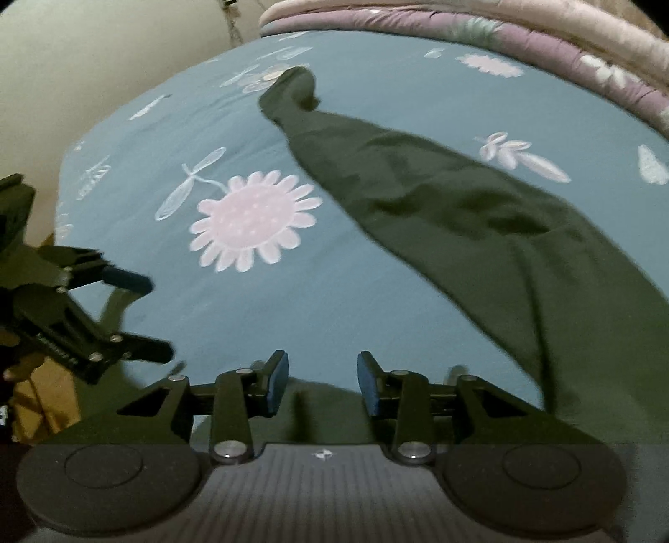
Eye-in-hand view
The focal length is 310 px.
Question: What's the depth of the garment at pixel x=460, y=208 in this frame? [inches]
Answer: 9.0 in.

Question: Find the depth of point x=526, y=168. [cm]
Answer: 26.4 cm.

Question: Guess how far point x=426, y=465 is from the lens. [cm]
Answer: 5.0 cm.

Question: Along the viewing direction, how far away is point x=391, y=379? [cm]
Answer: 10.6 cm.

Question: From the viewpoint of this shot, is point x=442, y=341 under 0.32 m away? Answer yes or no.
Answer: Yes.

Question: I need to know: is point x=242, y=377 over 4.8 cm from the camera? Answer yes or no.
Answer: Yes.

